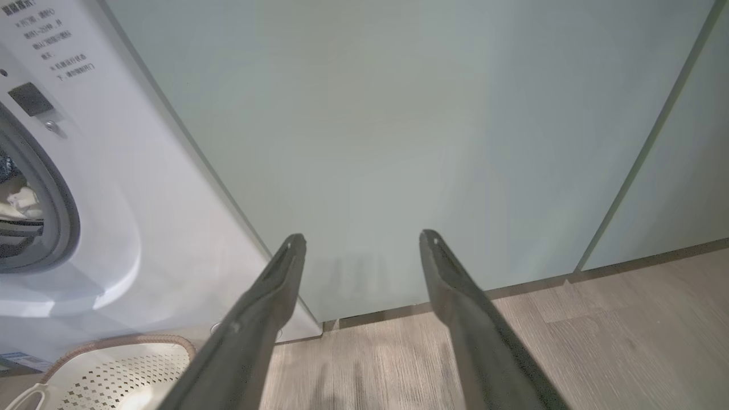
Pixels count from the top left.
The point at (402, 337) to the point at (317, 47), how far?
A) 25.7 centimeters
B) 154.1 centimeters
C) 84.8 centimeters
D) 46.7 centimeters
D) 46.7 centimeters

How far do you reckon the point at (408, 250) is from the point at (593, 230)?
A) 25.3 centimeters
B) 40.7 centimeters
A) 25.3 centimeters

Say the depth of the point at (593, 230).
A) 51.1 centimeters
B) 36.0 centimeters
B) 36.0 centimeters

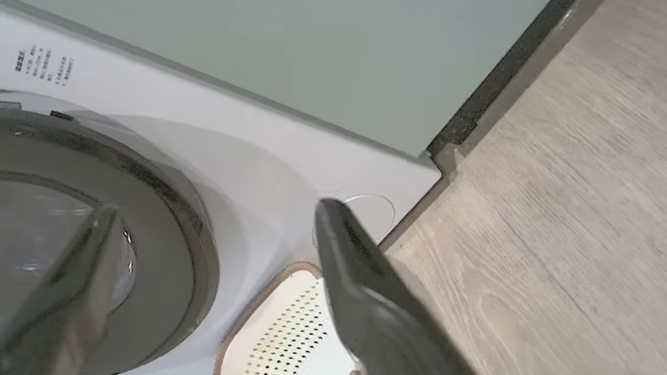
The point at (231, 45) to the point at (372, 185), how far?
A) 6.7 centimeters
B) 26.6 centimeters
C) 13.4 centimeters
B) 26.6 centimeters

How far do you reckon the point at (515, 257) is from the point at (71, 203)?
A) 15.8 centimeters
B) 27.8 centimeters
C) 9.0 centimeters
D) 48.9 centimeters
D) 48.9 centimeters

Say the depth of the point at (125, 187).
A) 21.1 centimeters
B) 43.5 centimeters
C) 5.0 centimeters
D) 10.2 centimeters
B) 43.5 centimeters

